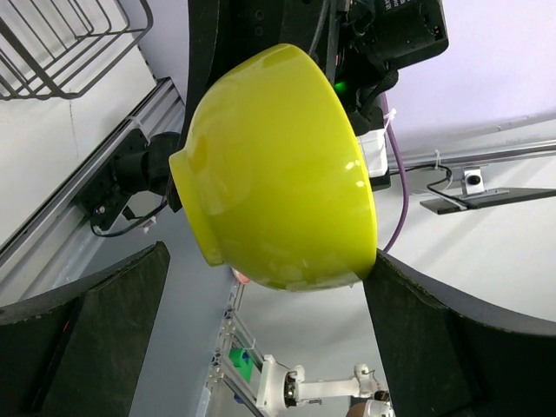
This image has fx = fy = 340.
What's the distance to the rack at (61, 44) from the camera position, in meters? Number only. 0.476
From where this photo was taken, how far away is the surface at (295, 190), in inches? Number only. 4.2
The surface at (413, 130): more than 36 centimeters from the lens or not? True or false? True.
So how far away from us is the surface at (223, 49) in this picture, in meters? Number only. 0.187
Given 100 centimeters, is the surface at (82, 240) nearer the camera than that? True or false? True.
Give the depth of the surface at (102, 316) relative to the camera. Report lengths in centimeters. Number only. 9.5
